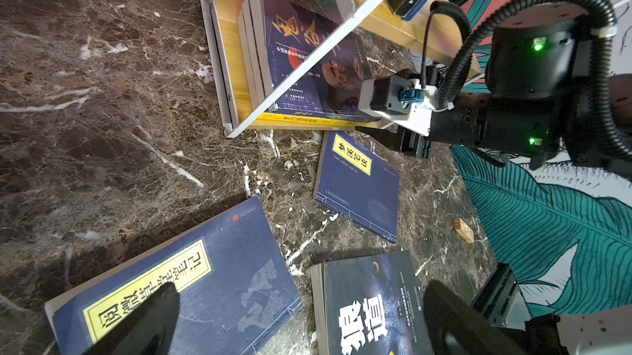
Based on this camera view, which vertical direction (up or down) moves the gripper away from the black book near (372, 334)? up
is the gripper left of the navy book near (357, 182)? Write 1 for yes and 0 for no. 1
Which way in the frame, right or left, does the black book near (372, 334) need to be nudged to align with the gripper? left
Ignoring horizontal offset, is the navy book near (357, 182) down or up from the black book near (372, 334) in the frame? up
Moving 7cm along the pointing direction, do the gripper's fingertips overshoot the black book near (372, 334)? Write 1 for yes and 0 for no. 0
